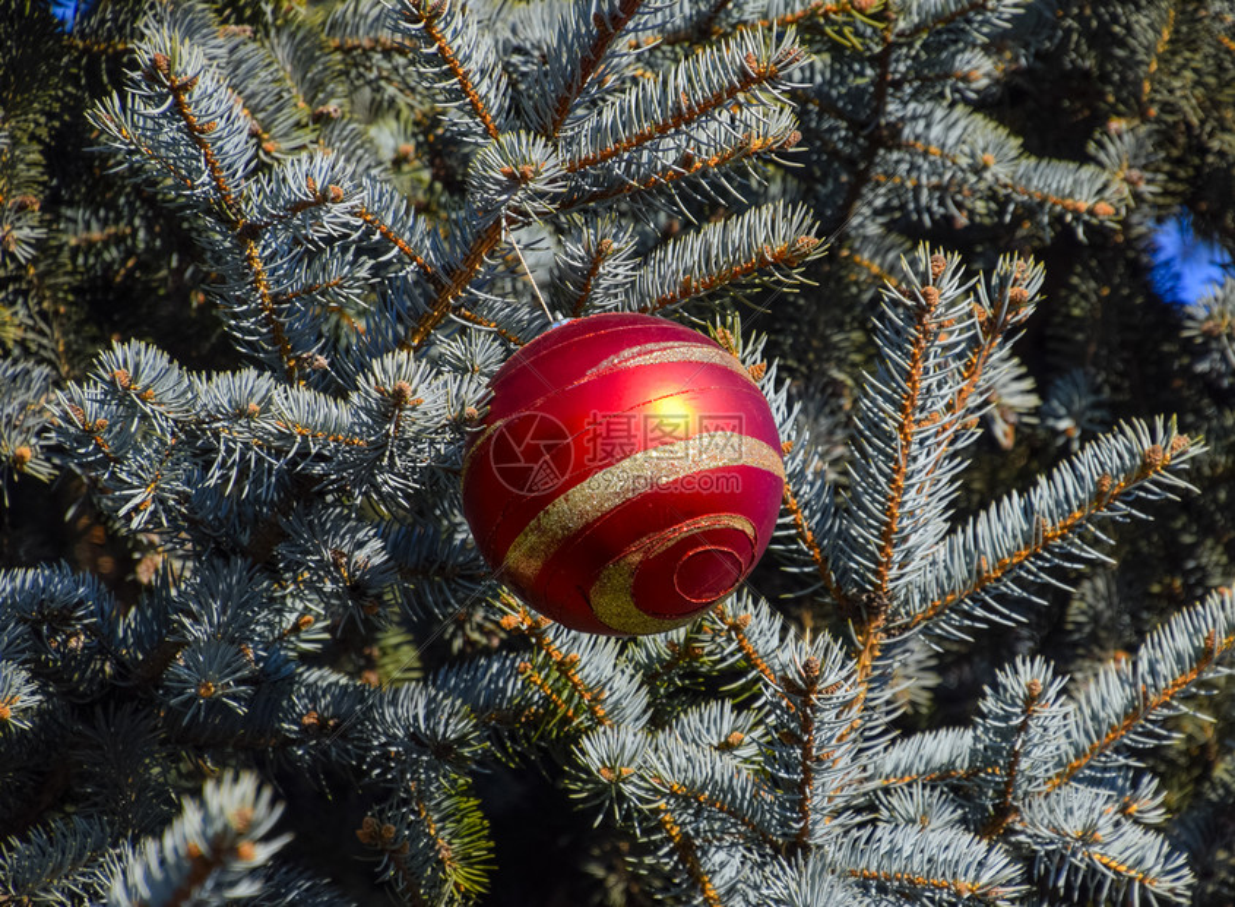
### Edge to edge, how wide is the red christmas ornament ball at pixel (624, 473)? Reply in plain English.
The width across the red christmas ornament ball at pixel (624, 473) works out to 7.7 cm.

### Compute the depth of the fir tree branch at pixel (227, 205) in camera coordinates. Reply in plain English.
The camera sees the fir tree branch at pixel (227, 205) at a depth of 46.4 cm.

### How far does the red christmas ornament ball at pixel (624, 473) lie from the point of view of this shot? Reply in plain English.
The red christmas ornament ball at pixel (624, 473) is at a depth of 40.9 cm.

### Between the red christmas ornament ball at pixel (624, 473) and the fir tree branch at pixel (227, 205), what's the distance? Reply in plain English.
The real-world distance between the red christmas ornament ball at pixel (624, 473) and the fir tree branch at pixel (227, 205) is approximately 14.0 cm.

